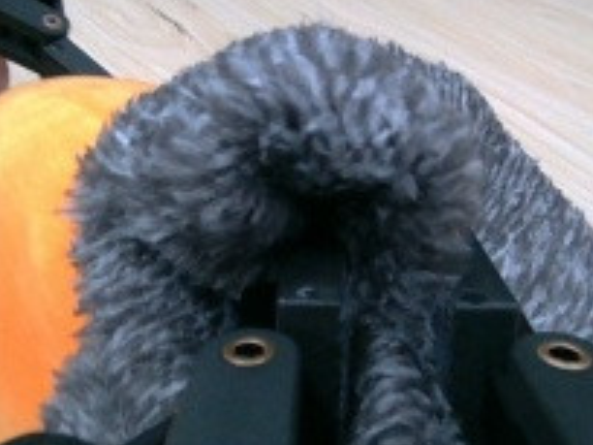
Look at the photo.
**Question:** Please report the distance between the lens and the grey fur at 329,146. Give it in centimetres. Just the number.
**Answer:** 7.7

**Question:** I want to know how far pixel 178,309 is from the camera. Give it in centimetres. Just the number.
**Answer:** 8.5

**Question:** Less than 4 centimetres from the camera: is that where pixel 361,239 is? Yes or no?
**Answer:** No.

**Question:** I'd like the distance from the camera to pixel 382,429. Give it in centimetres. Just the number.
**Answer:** 7.2

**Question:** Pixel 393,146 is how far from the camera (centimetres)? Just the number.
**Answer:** 7.6

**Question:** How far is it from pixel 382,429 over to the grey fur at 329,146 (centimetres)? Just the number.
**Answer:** 3.3

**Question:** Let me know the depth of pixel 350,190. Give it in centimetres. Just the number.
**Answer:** 7.9

